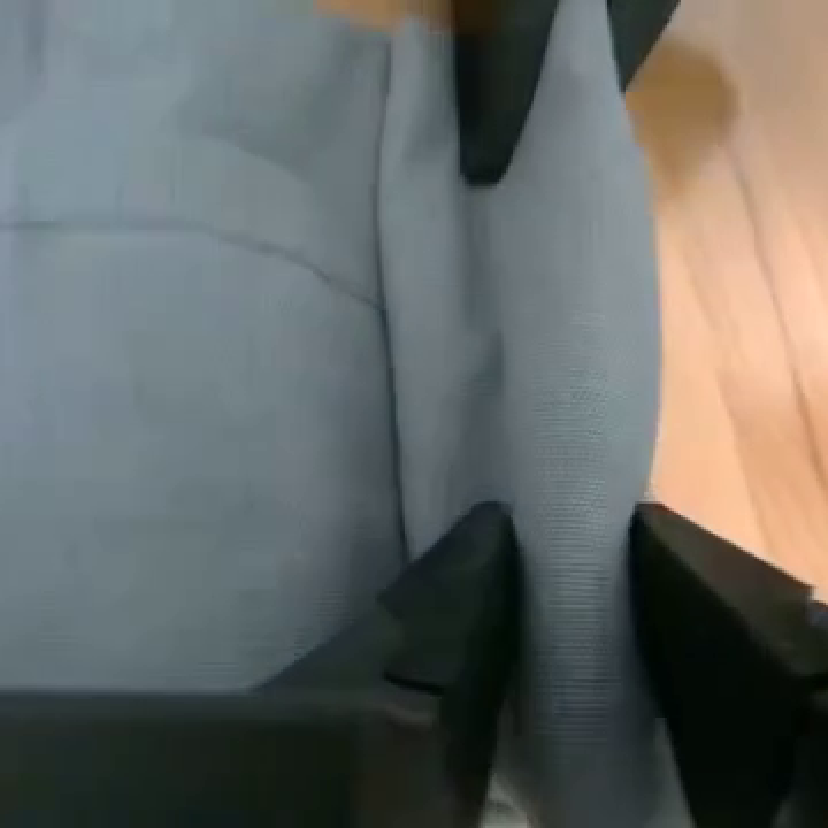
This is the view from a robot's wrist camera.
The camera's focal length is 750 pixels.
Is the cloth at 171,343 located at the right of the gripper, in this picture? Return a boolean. false
